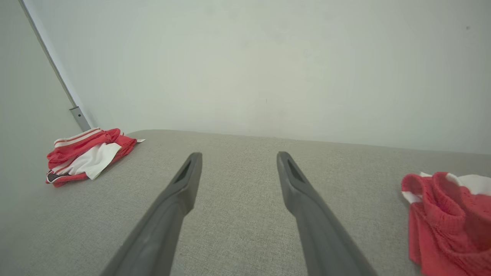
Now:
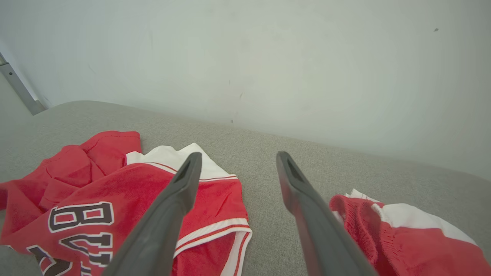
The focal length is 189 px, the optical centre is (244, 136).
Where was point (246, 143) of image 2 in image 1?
[301, 147]
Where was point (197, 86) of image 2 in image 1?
[242, 109]
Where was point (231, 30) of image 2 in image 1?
[273, 57]
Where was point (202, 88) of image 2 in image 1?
[246, 110]
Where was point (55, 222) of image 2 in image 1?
hidden
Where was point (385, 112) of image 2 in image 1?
[430, 110]
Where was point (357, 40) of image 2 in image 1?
[391, 48]
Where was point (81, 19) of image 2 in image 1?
[144, 65]
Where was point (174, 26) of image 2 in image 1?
[222, 60]
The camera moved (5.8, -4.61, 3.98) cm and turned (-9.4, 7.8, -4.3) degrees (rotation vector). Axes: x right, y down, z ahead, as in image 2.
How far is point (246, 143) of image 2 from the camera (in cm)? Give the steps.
Match in image 1: (301, 147)
Lens distortion: small
Corrected for the turn = (301, 147) rotated by (9.4, -7.8, 4.3) degrees = (274, 119)
Disparity in x = 274 - 246 = 28 px
Pixels from centre = 274 - 244 = 30 px
Depth = (focal length × move right - pixels from centre × move ahead) / disparity = (189 × 5.8 - 30 × 3.98) / 28 = (1096.2 - 119.4) / 28 = 976.8 / 28 = 34.9 cm
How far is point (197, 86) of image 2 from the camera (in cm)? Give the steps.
Match in image 1: (242, 109)
Lens distortion: small
Corrected for the turn = (242, 109) rotated by (9.4, -7.8, 4.3) degrees = (219, 75)
Disparity in x = 219 - 197 = 22 px
Pixels from centre = 219 - 244 = -25 px
Depth = (focal length × move right - pixels from centre × move ahead) / disparity = (189 × 5.8 - (-25) × 3.98) / 22 = (1096.2 - (-99.5)) / 22 = 1195.7 / 22 = 54.4 cm
